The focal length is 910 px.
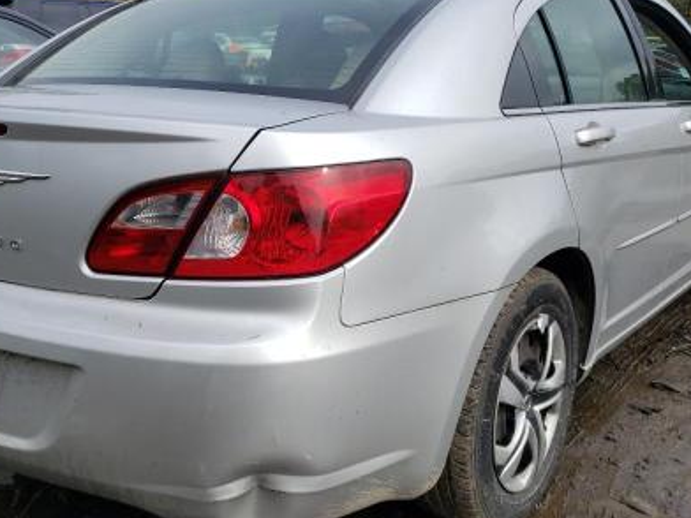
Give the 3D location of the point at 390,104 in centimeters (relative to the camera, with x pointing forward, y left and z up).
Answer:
(214, -10, 36)

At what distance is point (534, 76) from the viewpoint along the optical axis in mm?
2605

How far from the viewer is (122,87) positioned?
7.77ft

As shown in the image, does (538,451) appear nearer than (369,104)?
No

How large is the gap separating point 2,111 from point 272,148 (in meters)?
0.69

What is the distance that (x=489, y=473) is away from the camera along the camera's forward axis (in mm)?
2371

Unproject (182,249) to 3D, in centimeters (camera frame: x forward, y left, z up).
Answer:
(183, 33, 2)

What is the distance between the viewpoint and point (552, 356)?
2684 mm

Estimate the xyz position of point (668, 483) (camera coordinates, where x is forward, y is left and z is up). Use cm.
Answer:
(288, -102, -71)

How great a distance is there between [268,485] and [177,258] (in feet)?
1.63

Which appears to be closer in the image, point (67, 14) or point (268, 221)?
point (268, 221)

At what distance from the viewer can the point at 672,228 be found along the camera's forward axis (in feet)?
11.3

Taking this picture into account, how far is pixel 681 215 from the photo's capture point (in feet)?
11.5

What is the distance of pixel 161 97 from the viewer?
2.16m

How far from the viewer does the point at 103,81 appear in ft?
8.16

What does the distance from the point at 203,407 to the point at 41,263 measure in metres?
0.51

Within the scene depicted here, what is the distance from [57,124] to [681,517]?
2.05 metres

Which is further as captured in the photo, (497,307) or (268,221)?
(497,307)

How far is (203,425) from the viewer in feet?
5.77

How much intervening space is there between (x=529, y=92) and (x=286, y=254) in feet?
3.49

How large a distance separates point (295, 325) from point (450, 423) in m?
0.54

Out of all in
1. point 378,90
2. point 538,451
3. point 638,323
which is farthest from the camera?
point 638,323

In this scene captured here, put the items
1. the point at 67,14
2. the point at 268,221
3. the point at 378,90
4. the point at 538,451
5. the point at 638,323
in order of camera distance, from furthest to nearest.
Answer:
the point at 67,14 → the point at 638,323 → the point at 538,451 → the point at 378,90 → the point at 268,221
